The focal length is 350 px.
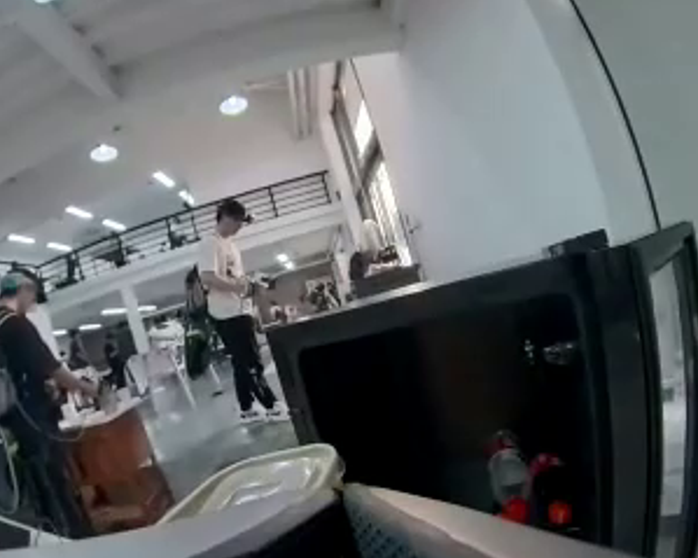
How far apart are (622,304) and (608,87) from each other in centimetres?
141.3

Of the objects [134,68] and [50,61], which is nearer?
[50,61]

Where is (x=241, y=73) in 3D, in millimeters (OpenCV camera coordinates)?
(-756, -1487, 2344)

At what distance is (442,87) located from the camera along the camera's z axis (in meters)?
2.16

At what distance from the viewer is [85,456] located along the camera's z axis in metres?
1.72

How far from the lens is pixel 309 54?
2.43 metres

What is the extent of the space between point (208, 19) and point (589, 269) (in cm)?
272.6

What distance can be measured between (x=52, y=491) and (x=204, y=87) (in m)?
2.74

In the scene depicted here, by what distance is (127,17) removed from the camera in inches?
67.16

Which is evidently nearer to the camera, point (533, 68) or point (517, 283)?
point (517, 283)

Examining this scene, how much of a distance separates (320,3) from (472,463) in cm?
293.8

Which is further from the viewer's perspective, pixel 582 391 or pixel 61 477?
pixel 61 477

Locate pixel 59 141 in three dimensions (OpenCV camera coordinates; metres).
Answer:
(-2.106, -1.060, 2.123)

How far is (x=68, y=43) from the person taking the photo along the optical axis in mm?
1536

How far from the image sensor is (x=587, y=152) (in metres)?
1.21

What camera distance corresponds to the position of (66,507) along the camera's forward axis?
1413mm

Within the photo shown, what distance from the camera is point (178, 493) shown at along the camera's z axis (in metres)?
2.03
